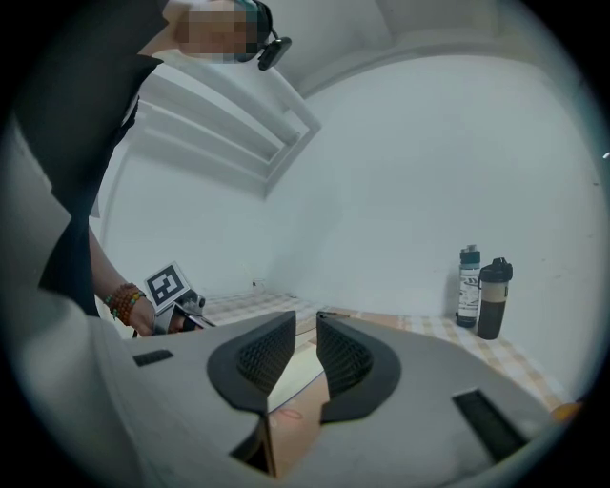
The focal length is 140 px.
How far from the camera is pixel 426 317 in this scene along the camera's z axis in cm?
41.8

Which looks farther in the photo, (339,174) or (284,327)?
(339,174)

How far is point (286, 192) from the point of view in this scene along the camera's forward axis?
3.165ft

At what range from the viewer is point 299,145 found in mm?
954

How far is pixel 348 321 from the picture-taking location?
90 mm

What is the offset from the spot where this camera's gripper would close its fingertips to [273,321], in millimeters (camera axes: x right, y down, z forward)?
(-15, 1, -19)

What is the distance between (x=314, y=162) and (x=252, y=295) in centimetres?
92.3

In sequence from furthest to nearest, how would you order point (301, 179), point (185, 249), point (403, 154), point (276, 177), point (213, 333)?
point (276, 177)
point (301, 179)
point (185, 249)
point (403, 154)
point (213, 333)

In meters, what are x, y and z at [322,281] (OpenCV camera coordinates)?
(0.084, 0.209, 0.723)

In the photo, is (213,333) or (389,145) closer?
(213,333)

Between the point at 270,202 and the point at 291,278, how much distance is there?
0.590 meters

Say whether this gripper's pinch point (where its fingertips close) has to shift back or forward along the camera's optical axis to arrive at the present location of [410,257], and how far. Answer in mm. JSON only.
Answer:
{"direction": "forward", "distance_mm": 401}

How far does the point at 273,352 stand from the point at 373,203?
0.685 meters

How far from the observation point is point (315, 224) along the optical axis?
79.3cm

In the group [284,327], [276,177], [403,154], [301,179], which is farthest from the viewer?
[276,177]

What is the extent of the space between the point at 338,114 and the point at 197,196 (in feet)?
3.462

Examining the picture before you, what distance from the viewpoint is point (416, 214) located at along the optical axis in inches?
20.03

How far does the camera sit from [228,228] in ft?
2.776

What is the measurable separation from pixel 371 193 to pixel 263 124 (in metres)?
0.856

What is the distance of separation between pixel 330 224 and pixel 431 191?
0.498 meters

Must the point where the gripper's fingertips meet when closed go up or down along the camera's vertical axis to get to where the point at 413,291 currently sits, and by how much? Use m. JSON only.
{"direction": "down", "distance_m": 0.148}

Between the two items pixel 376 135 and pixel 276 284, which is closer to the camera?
pixel 376 135

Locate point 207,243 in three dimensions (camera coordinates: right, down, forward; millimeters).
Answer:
(-570, 13, 730)

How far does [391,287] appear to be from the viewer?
0.536 meters

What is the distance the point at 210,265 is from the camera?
2.389 ft

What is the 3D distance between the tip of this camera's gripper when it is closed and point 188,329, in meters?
0.179

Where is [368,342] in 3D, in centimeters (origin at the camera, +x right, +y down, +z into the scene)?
(3.1, 5.1, 6.0)
